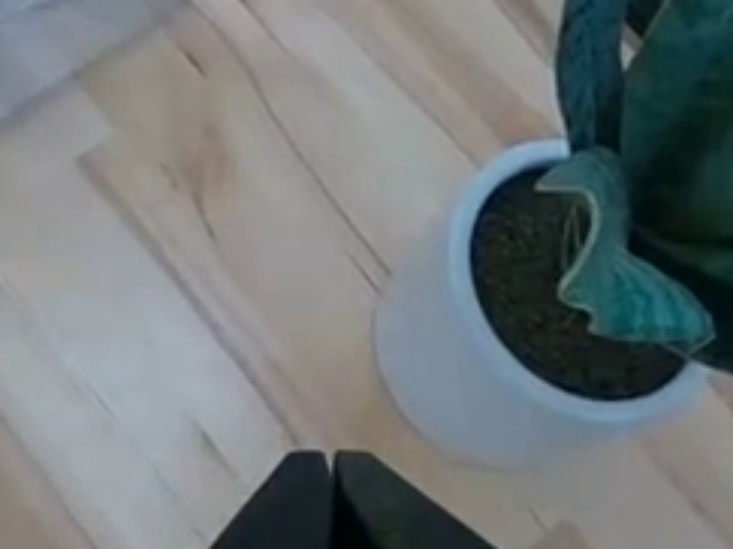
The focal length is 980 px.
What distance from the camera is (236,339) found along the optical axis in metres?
0.35

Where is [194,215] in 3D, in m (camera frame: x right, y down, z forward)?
(-0.066, -0.022, 0.368)

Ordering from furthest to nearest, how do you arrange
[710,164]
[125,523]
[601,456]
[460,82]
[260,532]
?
[460,82], [601,456], [125,523], [710,164], [260,532]

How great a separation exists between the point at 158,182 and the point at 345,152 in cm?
7.8

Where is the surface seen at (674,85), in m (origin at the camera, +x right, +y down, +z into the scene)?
(0.074, -0.046, 0.254)

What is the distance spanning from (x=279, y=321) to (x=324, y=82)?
0.354 ft

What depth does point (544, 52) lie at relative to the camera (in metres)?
0.45

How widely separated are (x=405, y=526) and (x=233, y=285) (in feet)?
0.93

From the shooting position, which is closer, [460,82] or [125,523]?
[125,523]

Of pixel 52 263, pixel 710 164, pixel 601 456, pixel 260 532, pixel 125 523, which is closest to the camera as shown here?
pixel 260 532

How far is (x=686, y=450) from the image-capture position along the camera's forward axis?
394 millimetres

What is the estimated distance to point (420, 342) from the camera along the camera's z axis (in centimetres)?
33.2

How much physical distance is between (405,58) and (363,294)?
0.11m

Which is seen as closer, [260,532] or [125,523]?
[260,532]

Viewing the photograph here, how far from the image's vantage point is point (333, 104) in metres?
0.41

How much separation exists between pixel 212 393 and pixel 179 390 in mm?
12

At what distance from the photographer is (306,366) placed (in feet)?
1.18

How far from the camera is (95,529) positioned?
313 millimetres

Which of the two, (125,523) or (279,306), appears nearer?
(125,523)

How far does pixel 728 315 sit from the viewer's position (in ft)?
0.78

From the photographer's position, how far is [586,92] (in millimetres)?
240

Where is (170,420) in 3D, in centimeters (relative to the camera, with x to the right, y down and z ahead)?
(-6.9, 5.2, 33.5)

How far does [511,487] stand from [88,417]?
156 mm
